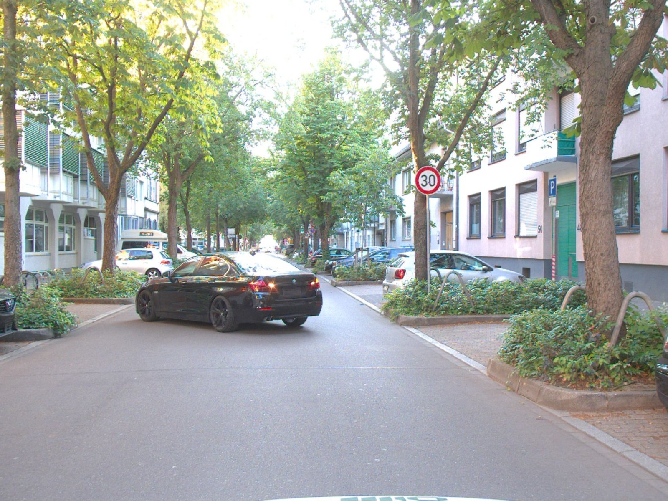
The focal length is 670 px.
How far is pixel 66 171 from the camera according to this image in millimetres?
30882

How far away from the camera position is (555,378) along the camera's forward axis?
7013 mm

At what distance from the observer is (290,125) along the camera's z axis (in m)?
32.5

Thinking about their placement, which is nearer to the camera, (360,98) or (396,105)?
(396,105)

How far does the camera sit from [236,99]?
104ft

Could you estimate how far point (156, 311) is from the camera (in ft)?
47.5

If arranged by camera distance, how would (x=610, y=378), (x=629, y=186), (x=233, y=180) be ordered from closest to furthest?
(x=610, y=378)
(x=629, y=186)
(x=233, y=180)

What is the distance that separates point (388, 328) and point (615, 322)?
6556mm

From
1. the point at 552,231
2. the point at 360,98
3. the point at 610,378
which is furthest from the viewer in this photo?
the point at 552,231

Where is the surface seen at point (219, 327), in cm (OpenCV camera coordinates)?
(-209, 133, 1241)

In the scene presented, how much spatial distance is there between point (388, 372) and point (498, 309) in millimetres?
6546

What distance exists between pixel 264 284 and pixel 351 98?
376 inches

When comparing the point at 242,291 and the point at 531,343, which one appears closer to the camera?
the point at 531,343

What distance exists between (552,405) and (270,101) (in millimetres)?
30636

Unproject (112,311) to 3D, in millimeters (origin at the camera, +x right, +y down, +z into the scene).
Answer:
(-5651, 1476, 17449)

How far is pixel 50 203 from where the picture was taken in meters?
32.0

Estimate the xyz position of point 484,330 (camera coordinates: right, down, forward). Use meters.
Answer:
(2.82, 1.43, 12.59)

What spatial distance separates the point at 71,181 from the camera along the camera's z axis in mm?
32229

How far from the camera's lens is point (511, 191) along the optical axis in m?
26.2

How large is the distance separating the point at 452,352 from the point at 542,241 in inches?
551

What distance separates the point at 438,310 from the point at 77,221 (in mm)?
29394

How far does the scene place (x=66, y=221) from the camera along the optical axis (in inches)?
1430

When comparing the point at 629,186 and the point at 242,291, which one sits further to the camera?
the point at 629,186
